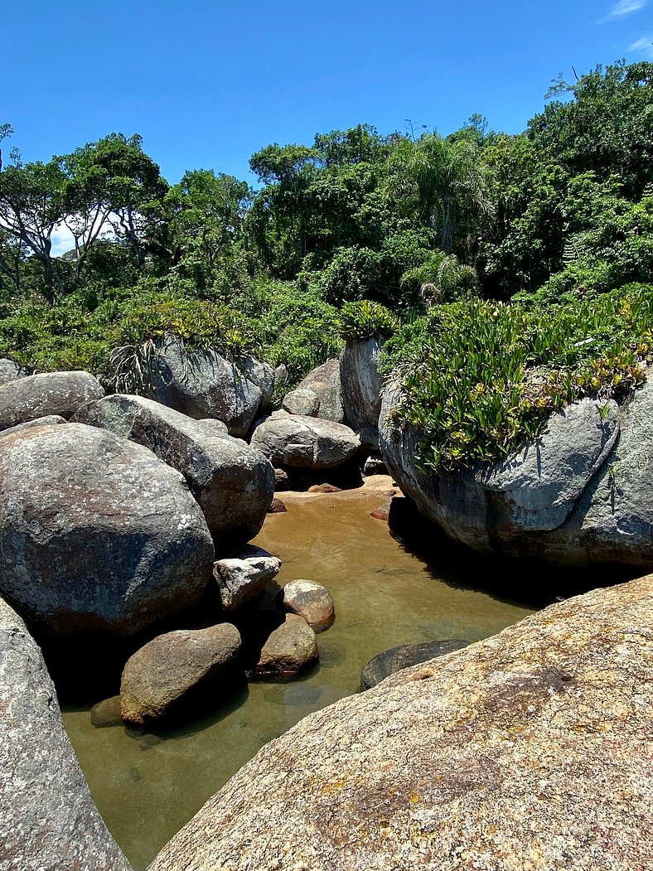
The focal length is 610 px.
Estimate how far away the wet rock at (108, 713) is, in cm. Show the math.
Edge pixels: (107, 698), (107, 727)
Actual size ≈ 27.0 cm
Size in pixels = 727 - 698 = 29 px
Depth = focal length × actual size / size in pixels = 610 × 27.0 / 29 = 567.9 cm
